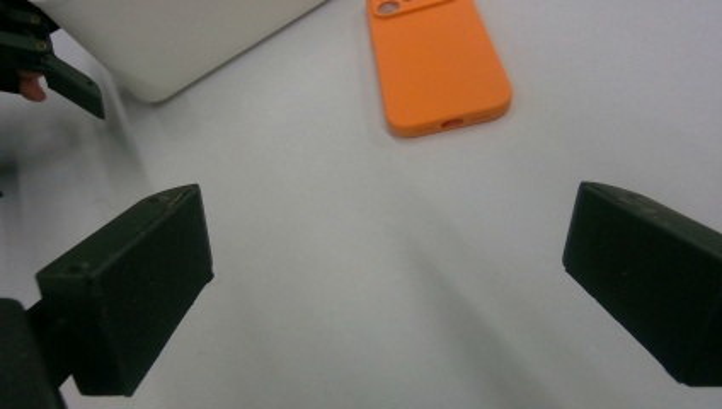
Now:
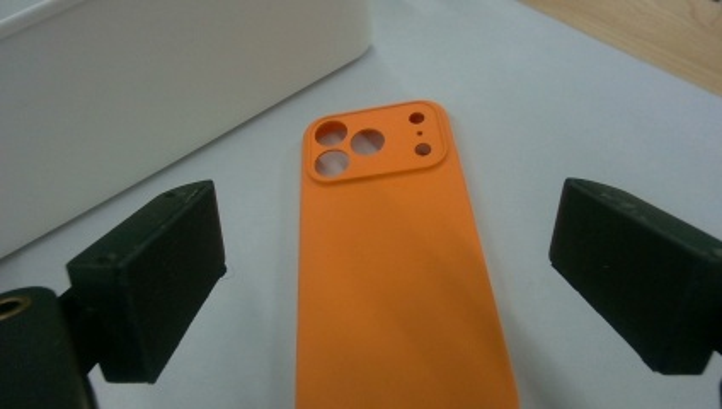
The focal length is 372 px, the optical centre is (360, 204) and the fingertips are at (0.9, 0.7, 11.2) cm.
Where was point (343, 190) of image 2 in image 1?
[400, 20]
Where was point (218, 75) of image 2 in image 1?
out of view
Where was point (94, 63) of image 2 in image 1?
out of view
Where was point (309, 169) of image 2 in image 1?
[374, 11]
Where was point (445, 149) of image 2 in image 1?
out of view
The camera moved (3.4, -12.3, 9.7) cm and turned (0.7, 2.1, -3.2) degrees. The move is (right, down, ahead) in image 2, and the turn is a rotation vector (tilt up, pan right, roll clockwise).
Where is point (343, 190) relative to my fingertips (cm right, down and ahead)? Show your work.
Match in image 1: (400, 20)
Lens distortion: small
Corrected for the turn = (400, 20) rotated by (-0.7, -2.1, 3.2) degrees = (396, 28)
Parallax in y = 28 − 190 = -162 px
Pixels from centre = 28 − 204 = -176 px
Depth = (focal length × move down − pixels from centre × move ahead) ÷ parallax = (372 × (-12.3) − (-176) × 9.7) ÷ (-162) = (-4575.6 − (-1707.2)) ÷ (-162) = -2868.4 ÷ (-162) = 17.7 cm
Right of the camera = (x − centre x) × depth ÷ focal length = (343 − 360) × 17.7 ÷ 372 = -0.8 cm
Down from the camera = (y − centre y) × depth ÷ focal length = (190 − 204) × 17.7 ÷ 372 = -0.7 cm
Offset = (right, down, depth) − fingertips = (-0.8, -0.7, 17.7) − (0.9, 0.7, 11.2) = (-1.7, -1.4, 6.5) cm
Between the fingers? no
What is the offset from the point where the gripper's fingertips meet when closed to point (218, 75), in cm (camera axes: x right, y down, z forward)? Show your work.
Match in image 1: out of view, so can't triangulate
Depth ≈ 18.6 cm
Right of the camera = (x − centre x) × depth ÷ focal length = (218 − 360) × 18.6 ÷ 372 = -7.1 cm
Down from the camera = (y − centre y) × depth ÷ focal length = (75 − 204) × 18.6 ÷ 372 = -6.5 cm
Offset = (right, down, depth) − fingertips = (-7.1, -6.5, 18.6) − (0.9, 0.7, 11.2) = (-8.0, -7.2, 7.4) cm
Between the fingers? no
